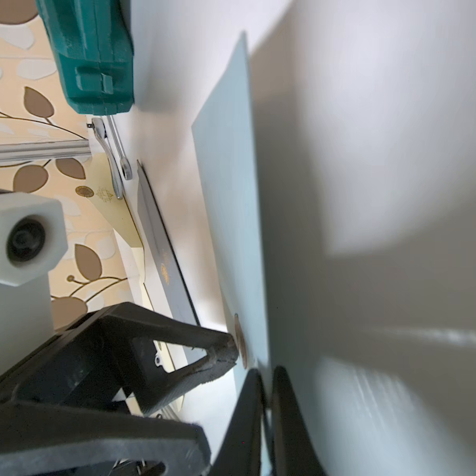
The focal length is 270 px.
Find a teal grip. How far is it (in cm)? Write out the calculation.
Position in the image: (92, 47)
Edge pixels: (55, 63), (130, 40)
Apparent size = √((130 − 55)² + (63 − 40)²) = 78 px
Physical size ≈ 6.0 cm
Distance from the camera = focal length × physical size / apparent size = 270 × 6.0 / 78 = 20.8 cm
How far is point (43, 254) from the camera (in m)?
0.135
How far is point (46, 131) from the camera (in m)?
0.740
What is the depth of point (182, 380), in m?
0.160
